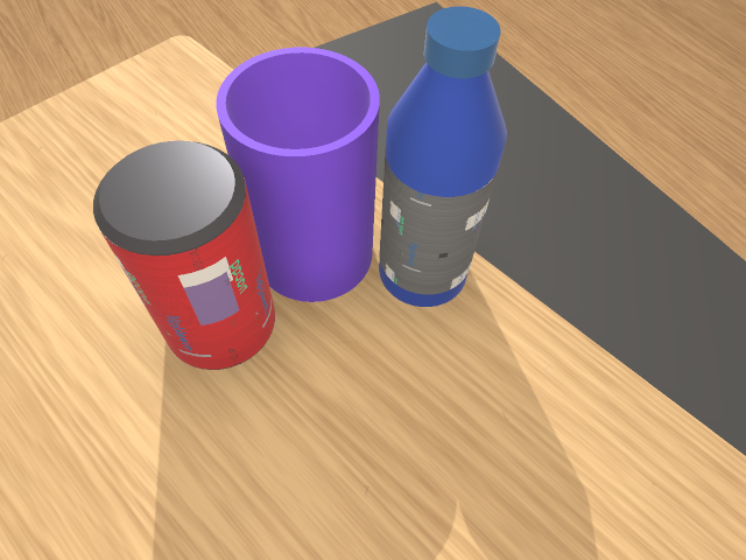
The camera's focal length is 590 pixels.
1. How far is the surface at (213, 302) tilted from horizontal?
approx. 90°
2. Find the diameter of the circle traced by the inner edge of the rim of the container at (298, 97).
approx. 6.9 cm
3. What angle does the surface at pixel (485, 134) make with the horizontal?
approx. 65°
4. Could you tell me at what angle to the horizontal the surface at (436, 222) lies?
approx. 90°
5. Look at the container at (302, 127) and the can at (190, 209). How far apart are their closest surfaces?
approx. 0.4 cm
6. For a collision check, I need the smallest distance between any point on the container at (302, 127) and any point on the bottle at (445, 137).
approx. 0.5 cm
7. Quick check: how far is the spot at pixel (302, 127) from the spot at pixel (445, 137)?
approx. 11.6 cm
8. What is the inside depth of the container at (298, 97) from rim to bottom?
approx. 12.4 cm
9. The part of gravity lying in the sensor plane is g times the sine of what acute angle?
approx. 33°
